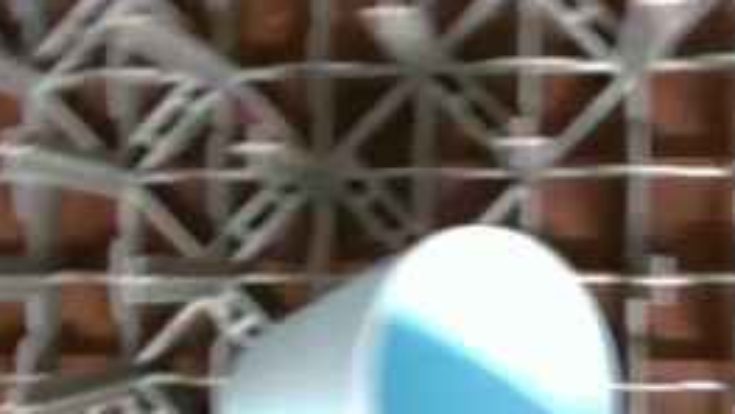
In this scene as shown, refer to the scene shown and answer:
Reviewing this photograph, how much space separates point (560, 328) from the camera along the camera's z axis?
219mm

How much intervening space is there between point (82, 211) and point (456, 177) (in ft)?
0.486

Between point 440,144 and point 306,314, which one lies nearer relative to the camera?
point 306,314

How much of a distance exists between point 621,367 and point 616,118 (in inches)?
3.52

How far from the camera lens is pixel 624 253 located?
32.4cm

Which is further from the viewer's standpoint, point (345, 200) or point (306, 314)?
point (345, 200)

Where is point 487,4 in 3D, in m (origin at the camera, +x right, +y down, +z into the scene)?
(0.043, -0.070, 0.322)

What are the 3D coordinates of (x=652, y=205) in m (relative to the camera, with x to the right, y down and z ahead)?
(0.104, -0.001, 0.323)

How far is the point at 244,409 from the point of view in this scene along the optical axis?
0.751ft

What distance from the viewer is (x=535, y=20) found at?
32.2cm

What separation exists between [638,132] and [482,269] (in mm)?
128

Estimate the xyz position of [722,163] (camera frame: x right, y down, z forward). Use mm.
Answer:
(124, -15, 310)

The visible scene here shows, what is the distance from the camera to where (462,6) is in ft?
1.095

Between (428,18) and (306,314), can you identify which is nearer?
(306,314)

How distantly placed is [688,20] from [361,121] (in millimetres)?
119

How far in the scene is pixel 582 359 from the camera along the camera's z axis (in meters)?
0.218

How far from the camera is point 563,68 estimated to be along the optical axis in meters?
0.315

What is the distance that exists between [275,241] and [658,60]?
5.99 inches

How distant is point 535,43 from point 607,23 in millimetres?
26

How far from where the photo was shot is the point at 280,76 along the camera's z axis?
34.0 centimetres

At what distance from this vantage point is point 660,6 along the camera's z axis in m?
0.305
